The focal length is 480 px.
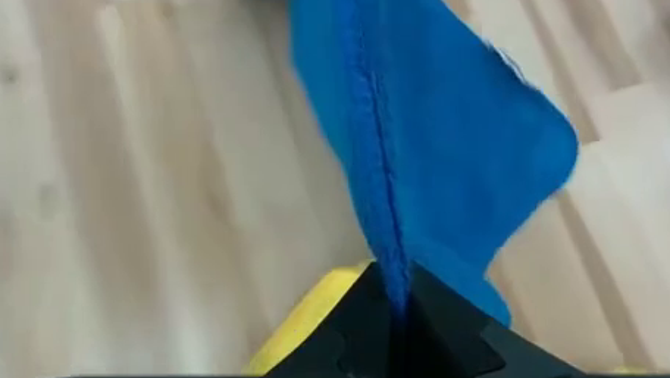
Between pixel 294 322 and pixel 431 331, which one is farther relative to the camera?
pixel 294 322

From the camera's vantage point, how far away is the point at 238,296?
0.834ft

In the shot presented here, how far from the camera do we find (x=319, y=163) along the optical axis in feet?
0.903

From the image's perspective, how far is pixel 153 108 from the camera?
279 millimetres

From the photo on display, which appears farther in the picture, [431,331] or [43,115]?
[43,115]

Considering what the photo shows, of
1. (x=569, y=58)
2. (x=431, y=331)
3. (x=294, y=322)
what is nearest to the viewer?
(x=431, y=331)

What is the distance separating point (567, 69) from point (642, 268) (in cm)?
13.0

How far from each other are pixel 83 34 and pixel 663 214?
0.365m

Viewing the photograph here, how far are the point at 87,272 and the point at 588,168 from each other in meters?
0.293

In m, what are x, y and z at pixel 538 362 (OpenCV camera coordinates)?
(0.026, 0.022, 0.060)

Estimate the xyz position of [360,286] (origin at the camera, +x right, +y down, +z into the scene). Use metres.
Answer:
(0.005, 0.018, 0.089)

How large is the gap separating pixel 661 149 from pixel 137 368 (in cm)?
33.0

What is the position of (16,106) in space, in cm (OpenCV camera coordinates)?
(-18.3, -4.7, 27.6)

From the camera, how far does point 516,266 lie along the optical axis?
26.6cm

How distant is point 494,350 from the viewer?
0.207 feet

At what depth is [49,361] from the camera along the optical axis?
0.241m

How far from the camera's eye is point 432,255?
0.834ft

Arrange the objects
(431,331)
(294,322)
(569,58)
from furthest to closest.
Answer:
1. (569,58)
2. (294,322)
3. (431,331)

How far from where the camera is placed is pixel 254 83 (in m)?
0.287

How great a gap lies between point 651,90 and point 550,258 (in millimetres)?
135

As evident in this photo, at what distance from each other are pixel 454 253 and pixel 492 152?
0.214ft

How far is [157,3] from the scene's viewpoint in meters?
0.297
